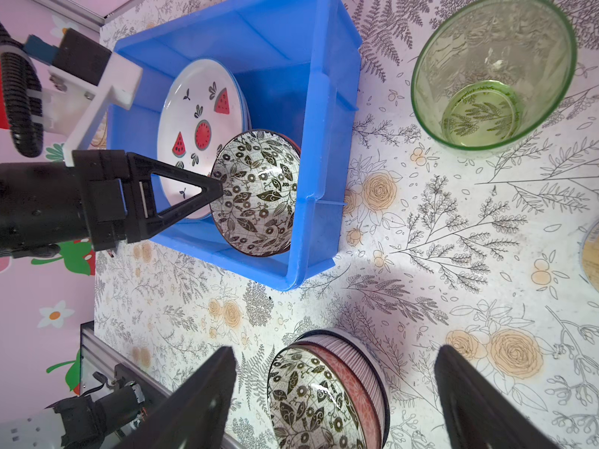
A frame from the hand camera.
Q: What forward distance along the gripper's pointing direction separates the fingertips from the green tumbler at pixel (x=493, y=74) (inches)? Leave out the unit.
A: 7.3
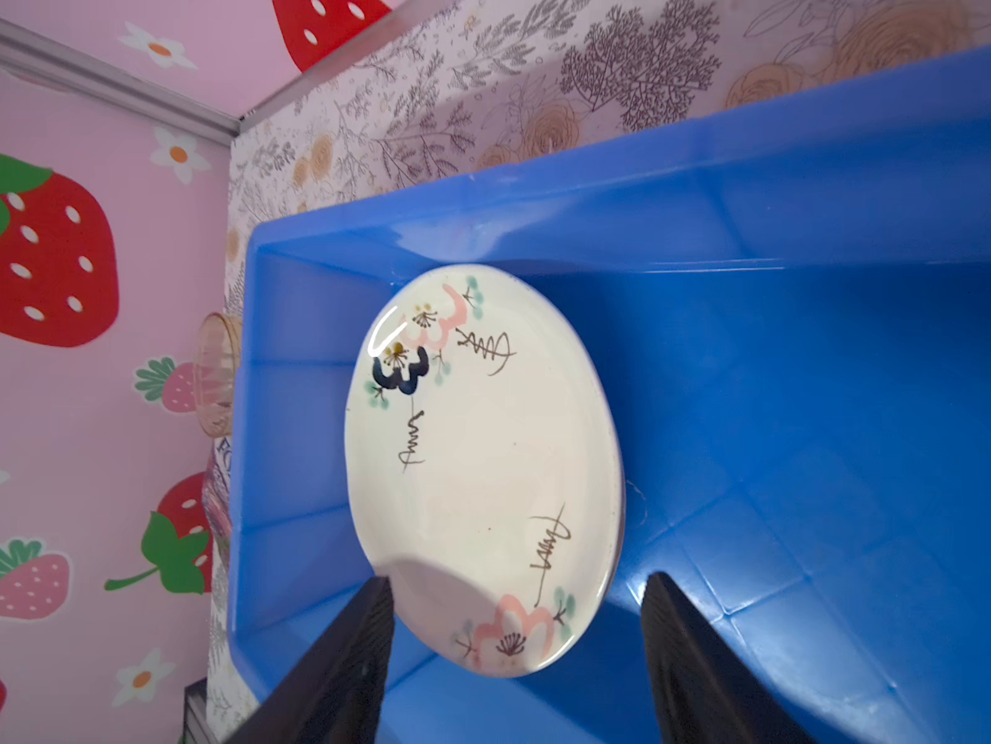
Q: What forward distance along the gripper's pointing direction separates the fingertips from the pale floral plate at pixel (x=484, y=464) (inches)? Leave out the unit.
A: 4.6
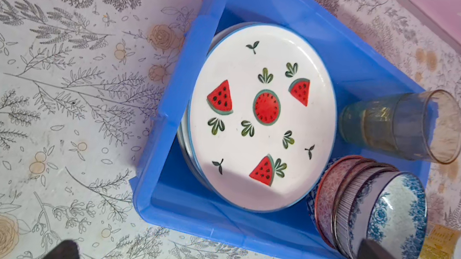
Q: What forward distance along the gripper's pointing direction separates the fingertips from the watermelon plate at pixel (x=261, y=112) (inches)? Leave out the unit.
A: 9.4
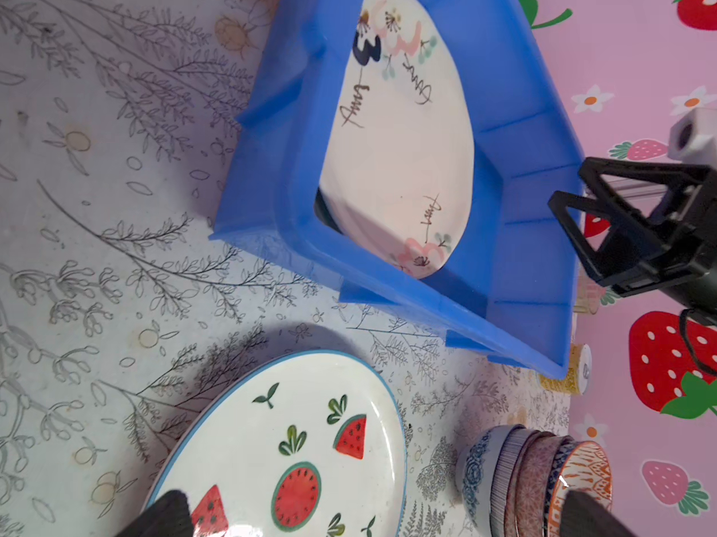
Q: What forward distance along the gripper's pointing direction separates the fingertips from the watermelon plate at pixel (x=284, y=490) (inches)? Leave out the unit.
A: 4.3
